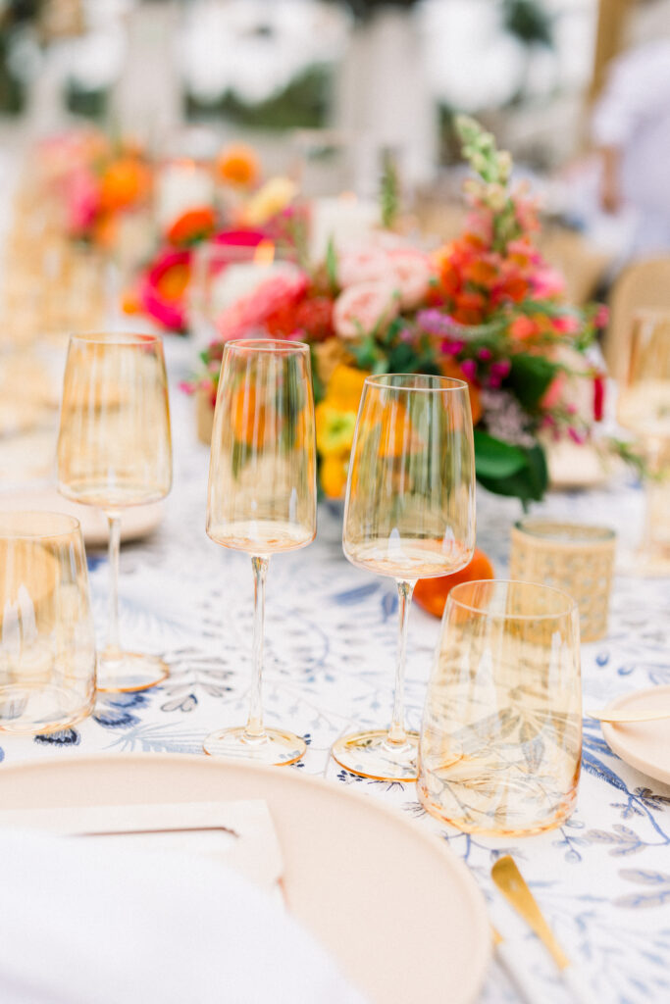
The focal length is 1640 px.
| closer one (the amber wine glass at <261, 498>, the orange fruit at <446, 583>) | The amber wine glass |
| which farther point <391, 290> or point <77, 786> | Point <391, 290> |
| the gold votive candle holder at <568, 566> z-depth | 45 inches |
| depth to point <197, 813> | 34 inches |
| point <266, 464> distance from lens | 38 inches |
